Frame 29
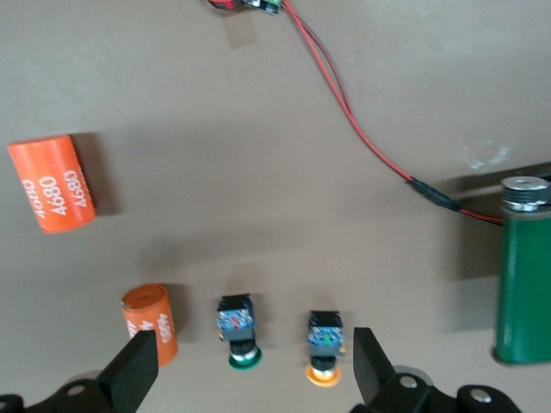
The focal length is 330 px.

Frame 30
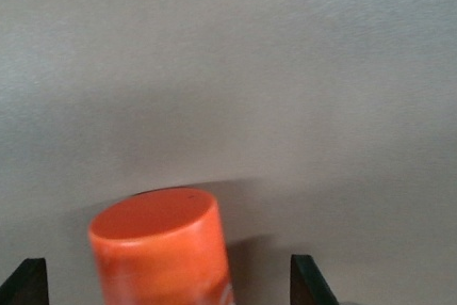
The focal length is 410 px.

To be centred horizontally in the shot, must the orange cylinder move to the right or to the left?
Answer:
right
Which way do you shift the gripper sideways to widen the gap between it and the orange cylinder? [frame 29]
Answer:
right
